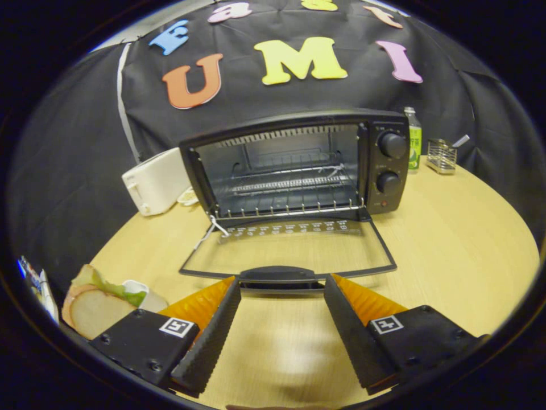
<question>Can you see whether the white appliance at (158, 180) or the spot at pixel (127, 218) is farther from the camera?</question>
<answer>The spot at pixel (127, 218).</answer>
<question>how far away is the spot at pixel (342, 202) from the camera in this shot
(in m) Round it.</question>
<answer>0.29 meters.</answer>
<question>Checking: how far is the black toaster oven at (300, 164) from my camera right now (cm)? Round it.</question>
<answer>45 centimeters.</answer>
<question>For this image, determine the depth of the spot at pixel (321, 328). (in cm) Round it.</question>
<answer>14 centimeters.</answer>
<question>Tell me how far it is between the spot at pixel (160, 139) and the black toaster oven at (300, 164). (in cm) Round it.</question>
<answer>73 centimeters.</answer>
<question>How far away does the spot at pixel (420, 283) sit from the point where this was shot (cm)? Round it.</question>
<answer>15 centimeters.</answer>
